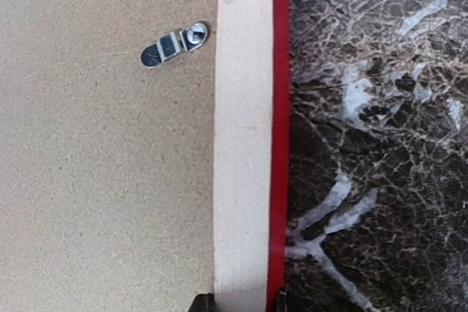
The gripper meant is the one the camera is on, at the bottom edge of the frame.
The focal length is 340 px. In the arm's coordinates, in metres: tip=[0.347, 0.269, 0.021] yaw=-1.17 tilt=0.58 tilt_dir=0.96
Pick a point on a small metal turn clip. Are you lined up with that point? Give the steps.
Small metal turn clip: pixel (189, 39)
Where the gripper would land: (245, 307)
Offset right in the image ≈ -0.019 m
Offset up in the image ≈ 0.084 m
Image right, in the arm's axes = (cos(yaw), sin(yaw)) = (cos(-1.17), sin(-1.17)) = (0.390, -0.921)
Image up, in the arm's axes = (-sin(yaw), cos(yaw)) = (0.921, 0.390)
Move = offset right × image right + offset up × image up = -0.019 × (0.390, -0.921) + 0.084 × (0.921, 0.390) = (0.070, 0.050) m
Target = tip + move = (0.347, 0.269) + (0.070, 0.050) = (0.417, 0.319) m
Distance to move = √(0.070² + 0.050²) = 0.086 m
Lined up (within 0.02 m)? 0.086 ≥ 0.02, so no
